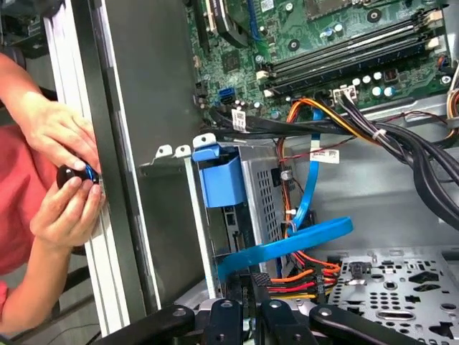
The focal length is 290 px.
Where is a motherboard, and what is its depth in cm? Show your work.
Location: (265, 54)
Opposite edges: (193, 60), (450, 60)
Apparent span = 450 - 193 = 257 px
True span ~ 25.4 cm
Depth = focal length * true span / apparent span = 290 * 25.4 / 257 = 28.7 cm
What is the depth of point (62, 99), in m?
0.49
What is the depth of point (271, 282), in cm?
16.7
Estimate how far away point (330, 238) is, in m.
0.18
